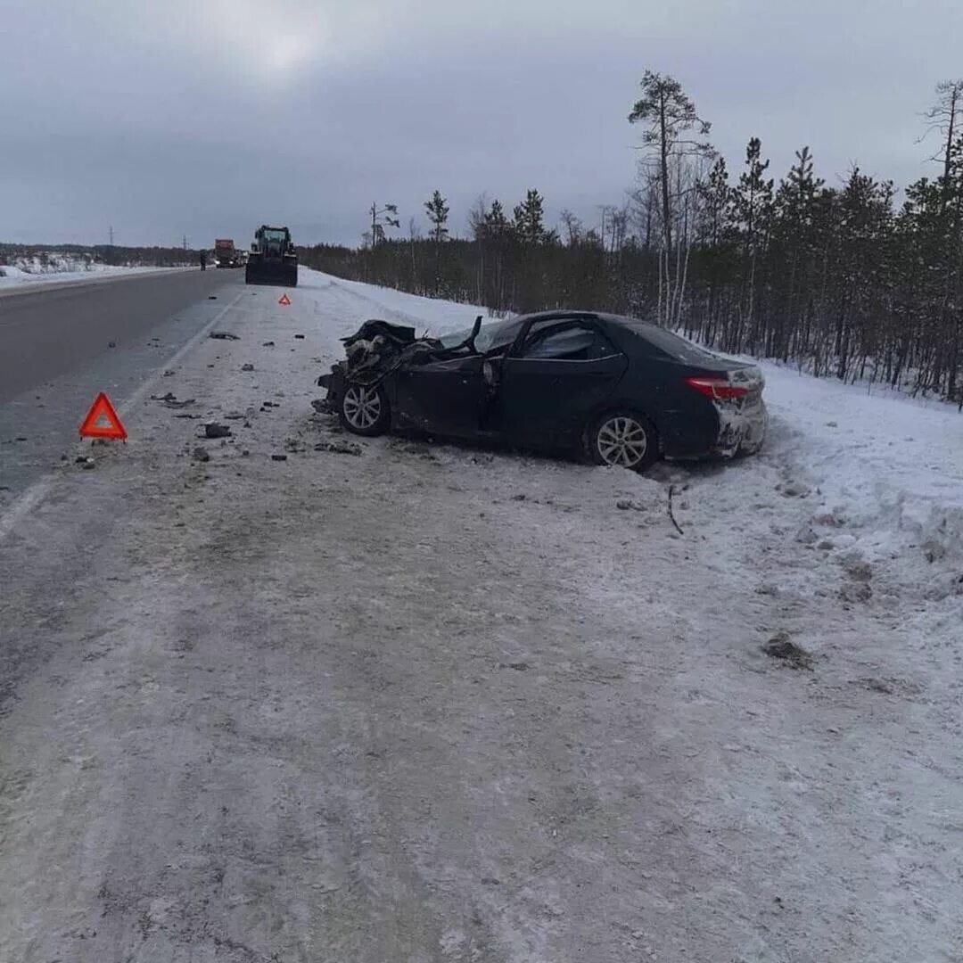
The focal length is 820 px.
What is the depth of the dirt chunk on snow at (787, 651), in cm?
425.0
